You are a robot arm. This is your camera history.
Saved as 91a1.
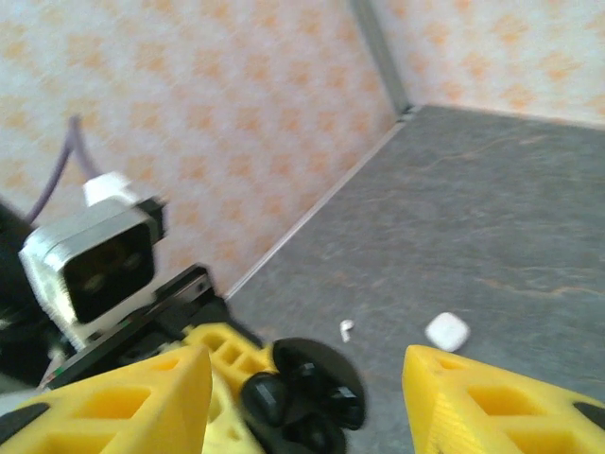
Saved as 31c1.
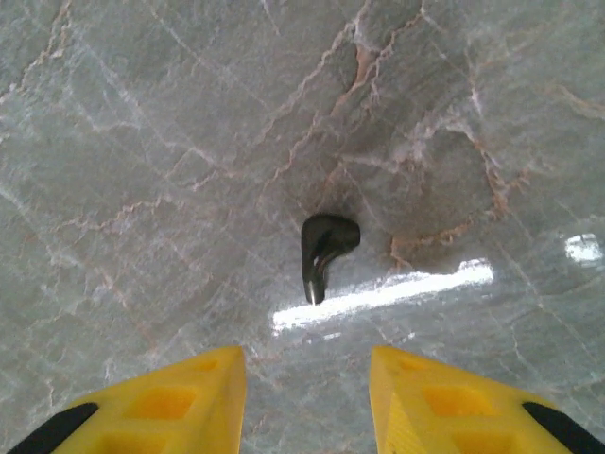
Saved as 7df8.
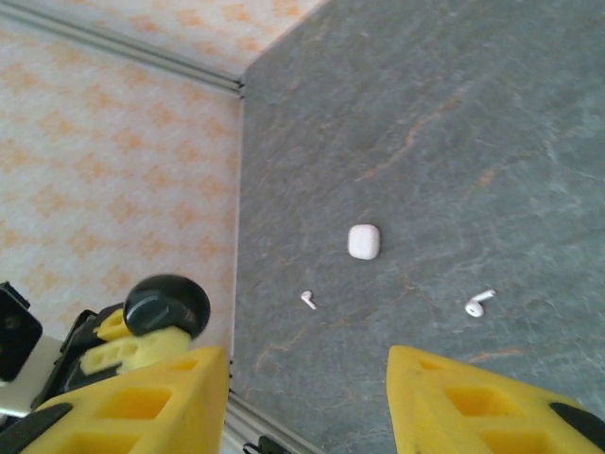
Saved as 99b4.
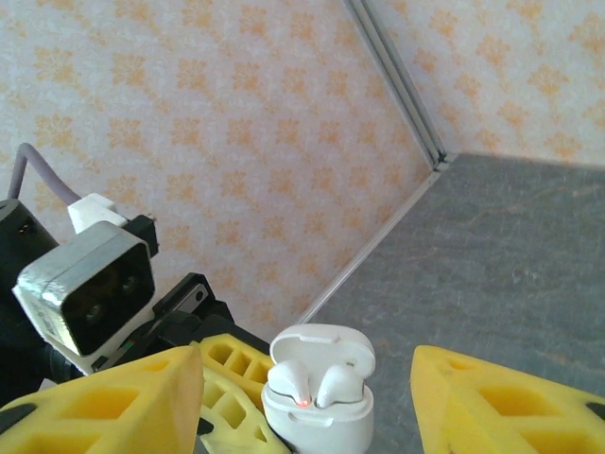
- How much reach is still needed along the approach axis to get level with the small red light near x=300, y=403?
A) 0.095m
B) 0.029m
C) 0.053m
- B
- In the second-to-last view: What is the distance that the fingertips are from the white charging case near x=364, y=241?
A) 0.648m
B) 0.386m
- B
